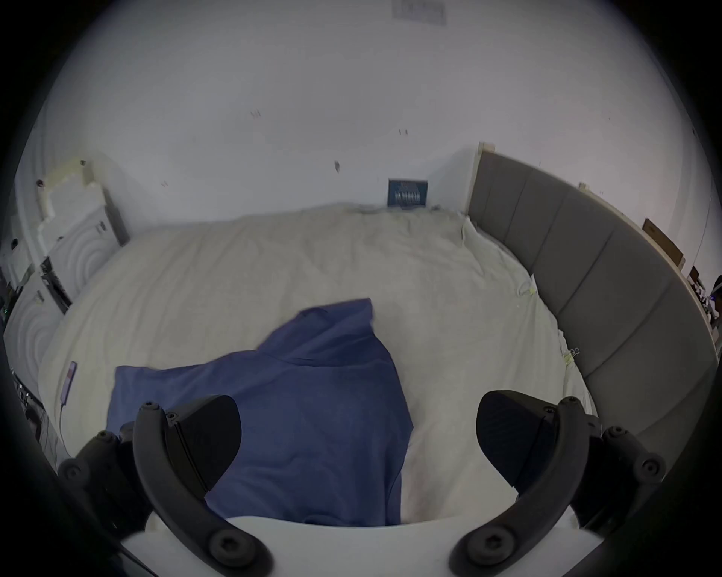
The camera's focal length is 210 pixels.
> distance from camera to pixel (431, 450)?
Roughly 231 millimeters
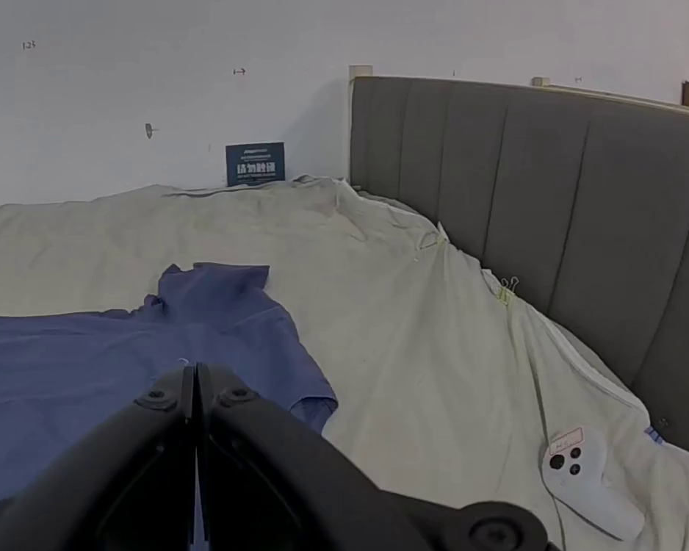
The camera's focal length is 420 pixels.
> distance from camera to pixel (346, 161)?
Roughly 1292 millimeters
